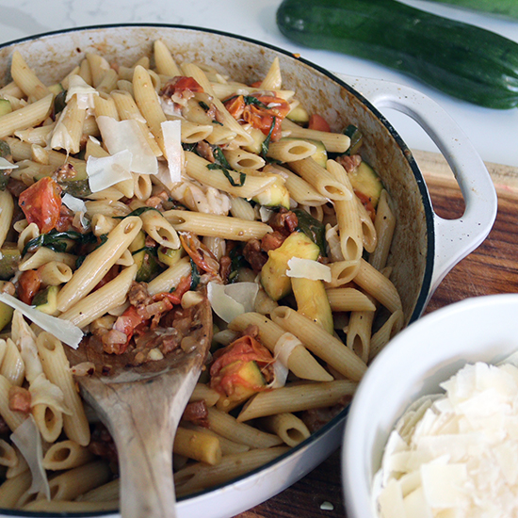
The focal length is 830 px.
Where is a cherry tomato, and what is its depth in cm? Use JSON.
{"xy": [41, 203], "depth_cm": 38.2}
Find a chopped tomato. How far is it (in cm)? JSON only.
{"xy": [260, 111], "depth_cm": 44.2}
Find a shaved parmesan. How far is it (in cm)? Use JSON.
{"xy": [46, 321], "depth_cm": 36.1}
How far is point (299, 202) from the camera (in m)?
0.421
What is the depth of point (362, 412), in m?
0.299
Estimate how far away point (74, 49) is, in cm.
48.8
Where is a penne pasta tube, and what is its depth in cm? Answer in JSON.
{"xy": [298, 398], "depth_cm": 35.8}
